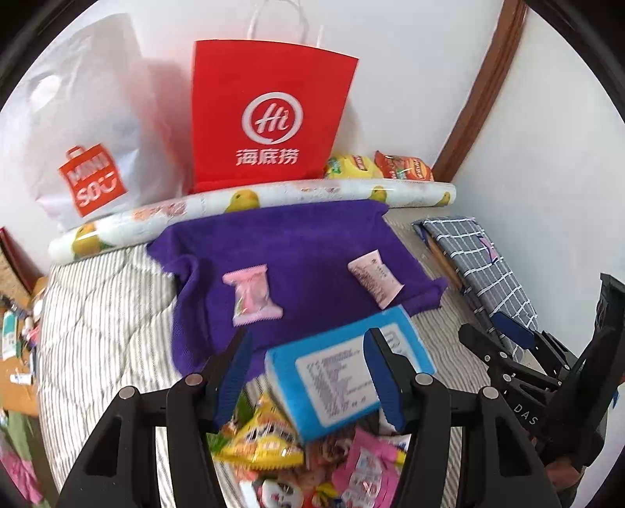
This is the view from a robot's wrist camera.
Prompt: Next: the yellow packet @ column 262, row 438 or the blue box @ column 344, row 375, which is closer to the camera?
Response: the yellow packet

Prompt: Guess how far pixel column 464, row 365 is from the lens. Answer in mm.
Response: 281mm

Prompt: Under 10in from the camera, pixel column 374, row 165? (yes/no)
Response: no

